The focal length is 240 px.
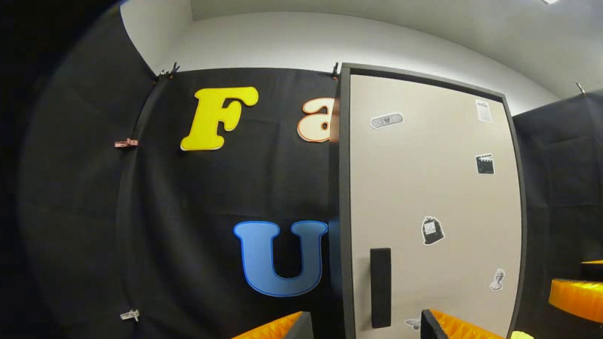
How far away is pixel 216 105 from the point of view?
923mm

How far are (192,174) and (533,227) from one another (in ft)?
5.927

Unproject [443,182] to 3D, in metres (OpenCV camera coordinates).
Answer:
(0.229, 0.019, 0.332)

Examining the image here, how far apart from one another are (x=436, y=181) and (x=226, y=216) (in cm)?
69.4

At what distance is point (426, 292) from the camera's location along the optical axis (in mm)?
286

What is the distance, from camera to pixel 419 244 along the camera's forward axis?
0.310 metres

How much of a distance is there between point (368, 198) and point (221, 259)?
2.118ft

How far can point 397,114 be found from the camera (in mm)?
375

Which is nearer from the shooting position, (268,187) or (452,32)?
(268,187)

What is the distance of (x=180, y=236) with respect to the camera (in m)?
0.757

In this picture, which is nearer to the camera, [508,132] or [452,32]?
[508,132]

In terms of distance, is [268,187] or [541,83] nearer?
[268,187]

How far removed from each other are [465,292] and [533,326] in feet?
4.634

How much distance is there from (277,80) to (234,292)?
984 mm

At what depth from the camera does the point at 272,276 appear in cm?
74.6

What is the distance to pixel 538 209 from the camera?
84.0 centimetres

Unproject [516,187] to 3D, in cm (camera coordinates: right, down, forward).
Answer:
(40.9, 2.4, 31.4)

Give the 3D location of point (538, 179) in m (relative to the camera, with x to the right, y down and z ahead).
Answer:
(1.389, 0.003, 0.875)

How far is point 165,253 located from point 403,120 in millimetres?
896

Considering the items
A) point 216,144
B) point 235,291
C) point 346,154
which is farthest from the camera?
point 216,144

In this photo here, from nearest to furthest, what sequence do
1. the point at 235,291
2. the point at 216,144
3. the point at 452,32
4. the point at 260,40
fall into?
the point at 235,291, the point at 216,144, the point at 260,40, the point at 452,32

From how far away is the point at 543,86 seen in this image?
5.049ft

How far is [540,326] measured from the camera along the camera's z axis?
511 mm
